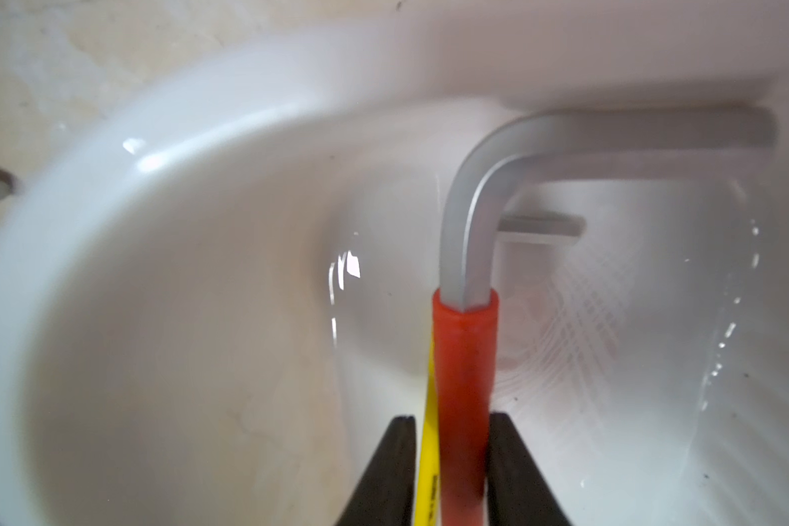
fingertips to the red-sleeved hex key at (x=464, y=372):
1.3 inches.
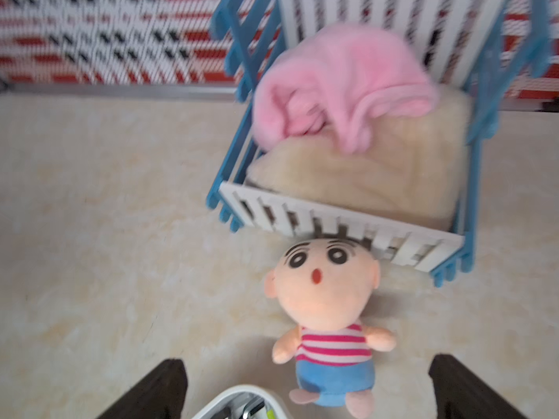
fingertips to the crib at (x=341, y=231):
9.4 inches.
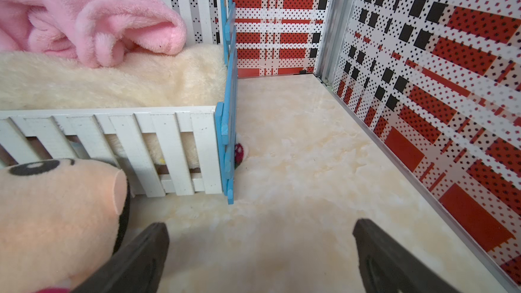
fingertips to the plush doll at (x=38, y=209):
5.2 inches.
